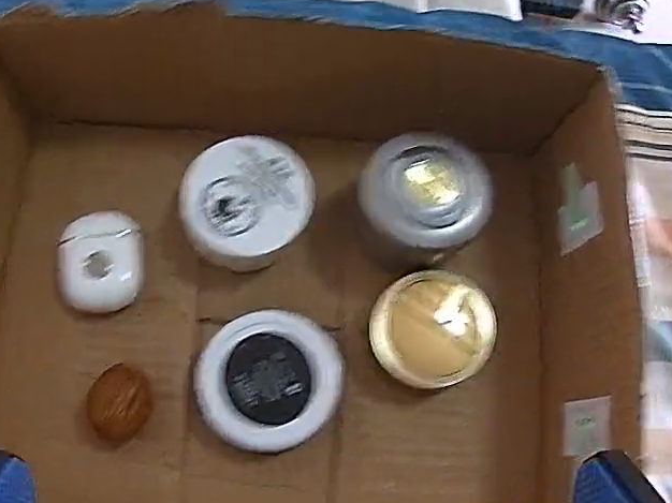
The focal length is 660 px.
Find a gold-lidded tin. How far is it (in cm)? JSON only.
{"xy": [434, 328], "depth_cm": 34.0}
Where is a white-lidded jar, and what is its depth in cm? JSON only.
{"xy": [246, 202], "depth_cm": 34.5}
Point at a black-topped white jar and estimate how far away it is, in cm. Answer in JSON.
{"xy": [267, 382], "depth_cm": 33.4}
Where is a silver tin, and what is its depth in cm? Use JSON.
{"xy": [426, 189], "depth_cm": 33.1}
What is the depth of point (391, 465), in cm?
34.6
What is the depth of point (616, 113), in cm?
29.7
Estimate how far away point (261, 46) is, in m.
0.317
